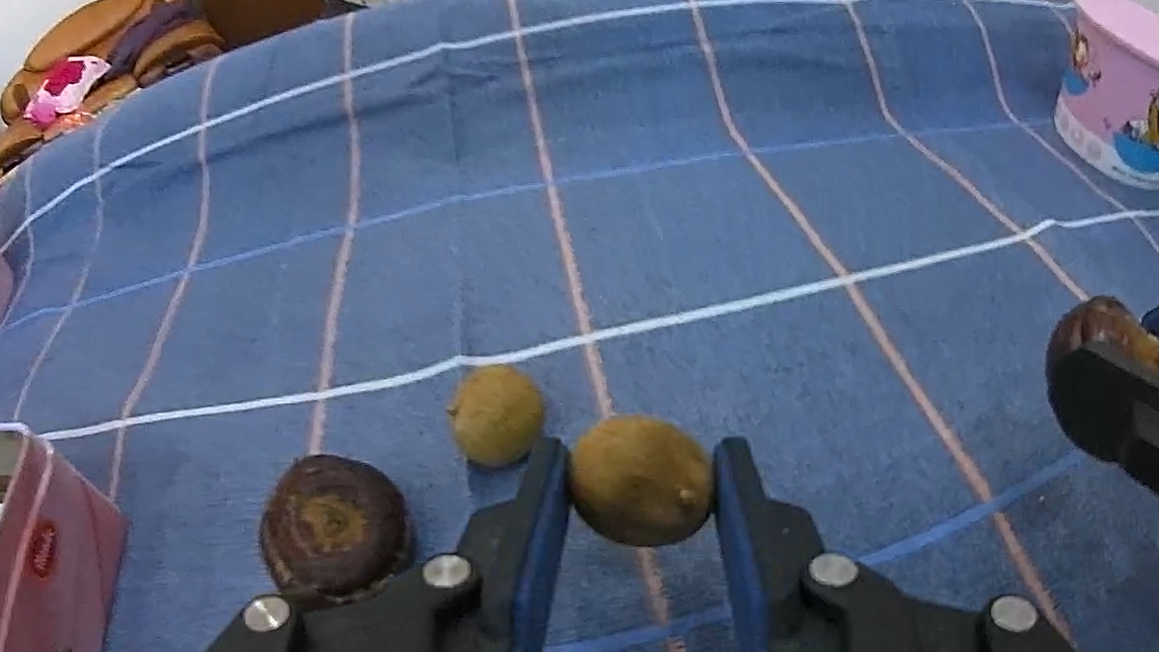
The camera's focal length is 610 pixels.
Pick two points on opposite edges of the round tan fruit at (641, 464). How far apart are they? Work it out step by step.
Real size ≈ 2.5 cm
Edges: (641, 416), (641, 546)
Size in pixels = 546 − 416 = 130 px
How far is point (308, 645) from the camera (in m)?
0.063
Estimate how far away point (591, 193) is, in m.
0.244
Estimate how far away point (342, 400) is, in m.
0.171
